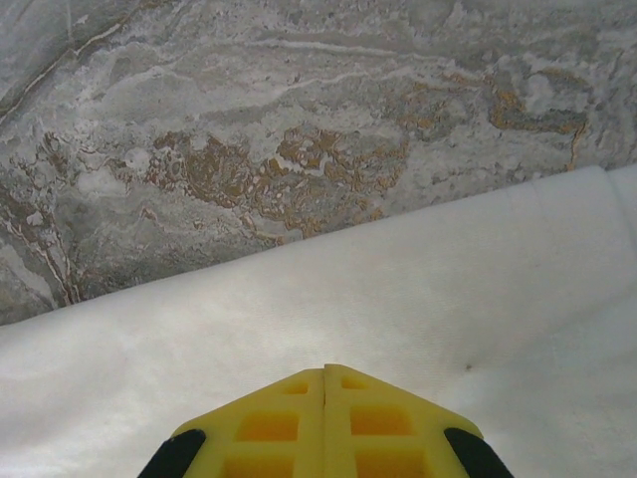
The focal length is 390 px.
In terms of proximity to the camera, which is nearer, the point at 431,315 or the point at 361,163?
the point at 431,315

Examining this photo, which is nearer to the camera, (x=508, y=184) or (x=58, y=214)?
(x=508, y=184)

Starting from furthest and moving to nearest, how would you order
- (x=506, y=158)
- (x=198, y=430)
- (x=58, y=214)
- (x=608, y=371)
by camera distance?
1. (x=58, y=214)
2. (x=506, y=158)
3. (x=608, y=371)
4. (x=198, y=430)

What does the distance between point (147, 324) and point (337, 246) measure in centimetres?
8.1

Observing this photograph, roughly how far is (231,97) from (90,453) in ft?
0.520

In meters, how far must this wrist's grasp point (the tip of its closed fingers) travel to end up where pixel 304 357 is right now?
0.030

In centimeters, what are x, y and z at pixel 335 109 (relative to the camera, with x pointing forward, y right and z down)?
(13.8, 0.6, -4.6)

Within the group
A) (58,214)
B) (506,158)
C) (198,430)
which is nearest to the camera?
(198,430)

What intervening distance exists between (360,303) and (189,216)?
0.093 meters

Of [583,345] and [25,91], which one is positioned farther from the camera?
[25,91]

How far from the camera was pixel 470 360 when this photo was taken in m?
0.106

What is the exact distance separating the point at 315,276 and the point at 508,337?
5.7cm

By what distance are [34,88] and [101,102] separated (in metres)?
0.063

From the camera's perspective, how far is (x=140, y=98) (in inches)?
7.22

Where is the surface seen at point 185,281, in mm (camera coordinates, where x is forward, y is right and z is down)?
(146, -50, 16)

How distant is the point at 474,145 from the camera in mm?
118

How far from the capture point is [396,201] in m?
0.129

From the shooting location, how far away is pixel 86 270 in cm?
20.4

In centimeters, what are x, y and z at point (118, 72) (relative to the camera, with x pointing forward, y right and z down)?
(19.0, -9.9, -8.3)

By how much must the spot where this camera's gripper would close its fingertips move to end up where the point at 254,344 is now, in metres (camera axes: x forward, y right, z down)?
(0.037, -0.023, 0.000)

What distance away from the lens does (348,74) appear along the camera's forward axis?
0.445 ft

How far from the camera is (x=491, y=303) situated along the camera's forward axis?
4.09 inches

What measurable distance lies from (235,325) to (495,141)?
101 mm

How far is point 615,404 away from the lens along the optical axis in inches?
3.65

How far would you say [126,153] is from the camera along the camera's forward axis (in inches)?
7.42

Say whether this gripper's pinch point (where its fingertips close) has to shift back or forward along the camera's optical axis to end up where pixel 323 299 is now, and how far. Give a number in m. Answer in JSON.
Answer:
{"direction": "forward", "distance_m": 0.028}

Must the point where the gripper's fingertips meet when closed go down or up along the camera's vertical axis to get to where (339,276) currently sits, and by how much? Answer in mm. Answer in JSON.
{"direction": "up", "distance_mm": 24}
